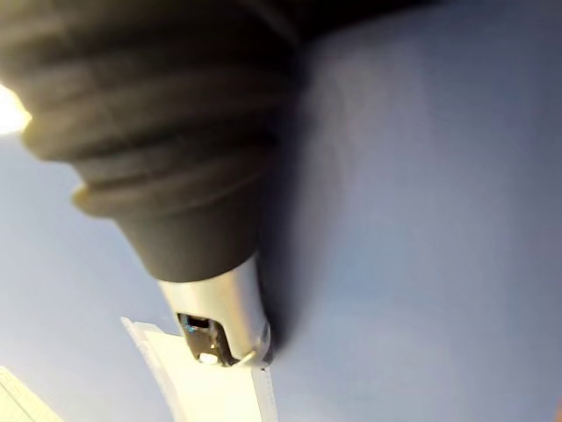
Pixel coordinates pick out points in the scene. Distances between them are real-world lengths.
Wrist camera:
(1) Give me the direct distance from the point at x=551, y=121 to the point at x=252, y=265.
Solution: 120 mm
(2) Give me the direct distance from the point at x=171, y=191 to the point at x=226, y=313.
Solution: 58 mm
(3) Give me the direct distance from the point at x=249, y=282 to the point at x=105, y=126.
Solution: 71 mm
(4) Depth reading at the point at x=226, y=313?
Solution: 106 mm
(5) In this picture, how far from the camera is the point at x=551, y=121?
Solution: 91 mm
